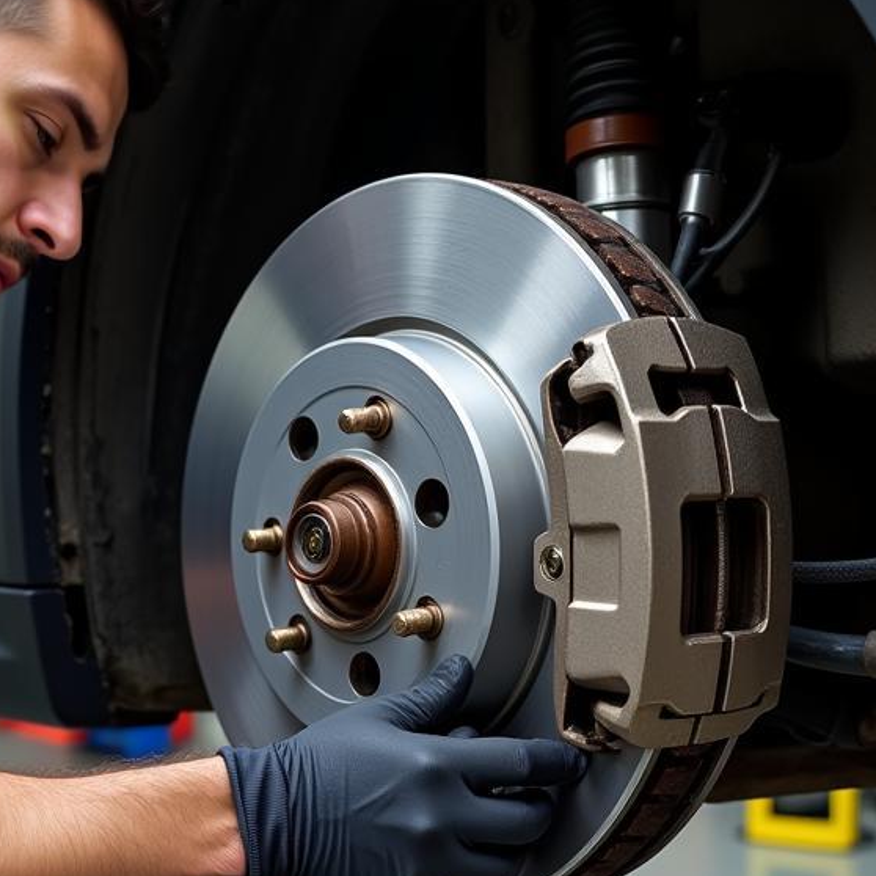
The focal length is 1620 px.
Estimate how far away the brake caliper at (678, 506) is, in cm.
66.9
